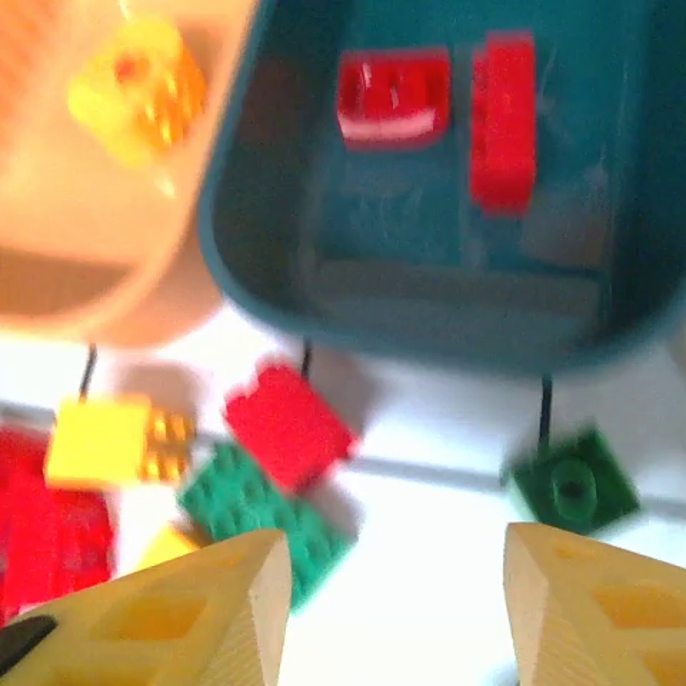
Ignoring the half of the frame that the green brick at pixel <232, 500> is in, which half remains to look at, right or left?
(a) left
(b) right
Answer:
b
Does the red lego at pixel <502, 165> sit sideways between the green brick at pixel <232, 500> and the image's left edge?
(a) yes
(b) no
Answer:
b
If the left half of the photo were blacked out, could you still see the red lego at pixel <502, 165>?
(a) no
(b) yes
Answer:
b
